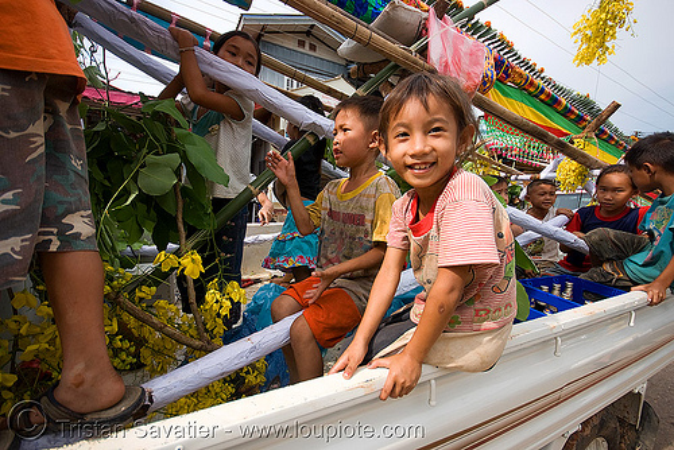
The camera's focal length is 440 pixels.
the blue plastic crate near (578, 288)/point (130, 151) farther from lens: The blue plastic crate near (578, 288).
point (344, 146) depth: 1.3 meters.
point (511, 380) range from camera: 1.0 meters.
